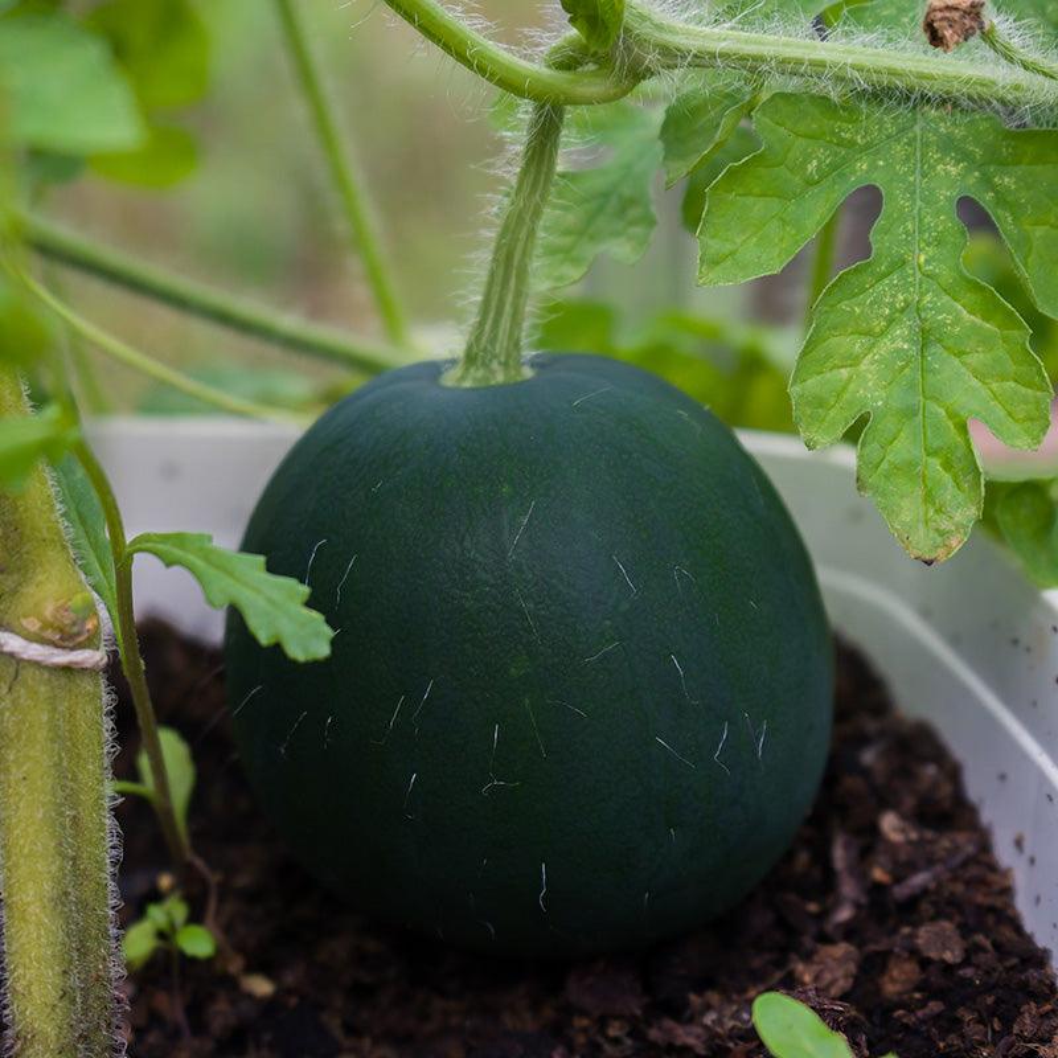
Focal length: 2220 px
How wide does the hairy plant stalk located at x=204, y=298 measure? Answer: Something like 0.3 inches.
narrower than 3 inches, the dark green watermelon located at x=538, y=661? Answer: No
Longest side of the fruit stem located at x=513, y=262 — how long? Answer: Best guess, 2.1 inches.
Let me check the distance from the dark green watermelon located at x=538, y=661 to the fruit stem located at x=513, y=262. Answer: They're about 3.0 inches apart.
From end to end, how long is the green leaf located at x=245, y=591? Answer: That's around 1.3 inches.
